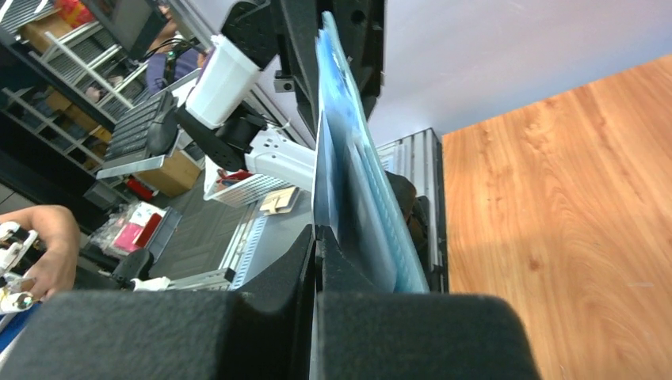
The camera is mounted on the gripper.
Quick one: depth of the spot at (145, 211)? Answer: The spot at (145, 211) sits about 348.1 centimeters away.
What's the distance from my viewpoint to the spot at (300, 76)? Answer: Its depth is about 22.2 centimeters.
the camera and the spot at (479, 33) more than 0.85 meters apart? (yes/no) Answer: No
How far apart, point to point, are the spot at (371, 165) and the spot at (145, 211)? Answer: roughly 388.0 centimeters
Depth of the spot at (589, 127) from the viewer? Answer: The camera is 53.7 centimeters from the spot at (589, 127).
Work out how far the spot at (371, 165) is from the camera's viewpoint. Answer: Around 13.1 centimeters.
